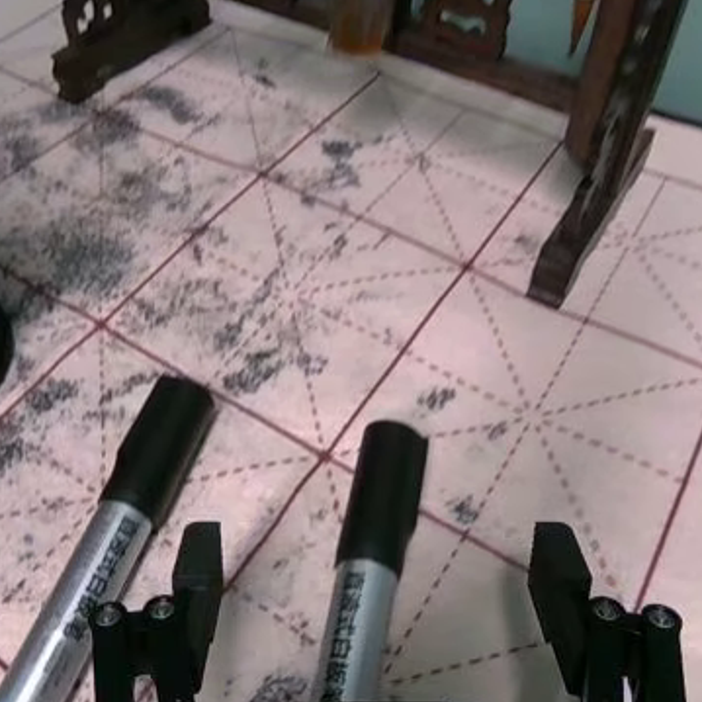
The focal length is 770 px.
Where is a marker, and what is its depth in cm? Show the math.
Pixel: (382, 507)
Endpoints: (336, 559), (399, 573)
Span in pixels = √((399 − 336)² + (573 − 559)²) = 65 px
Actual span ≈ 1.7 cm
Distance = focal length × actual span ÷ span in pixels = 770 × 1.7 ÷ 65 = 20.1 cm
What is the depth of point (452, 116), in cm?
37.2
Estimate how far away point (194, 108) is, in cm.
37.9
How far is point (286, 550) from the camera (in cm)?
22.6
